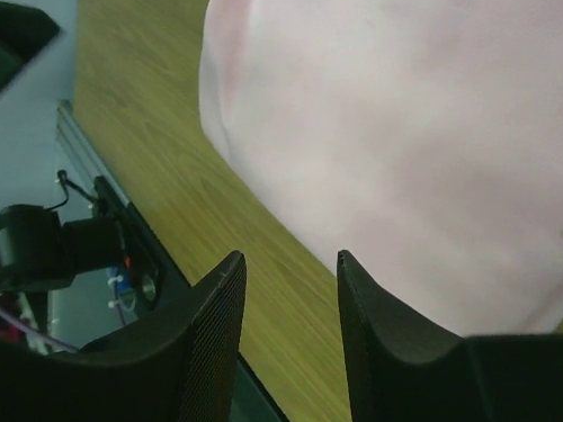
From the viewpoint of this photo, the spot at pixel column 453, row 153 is 0.183 m away.
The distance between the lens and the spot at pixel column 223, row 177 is 0.368 m.
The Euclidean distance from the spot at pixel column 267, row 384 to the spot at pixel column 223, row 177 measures 0.173 m.
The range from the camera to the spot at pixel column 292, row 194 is 0.258 m.
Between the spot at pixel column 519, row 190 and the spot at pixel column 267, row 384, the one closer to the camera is the spot at pixel column 519, row 190.
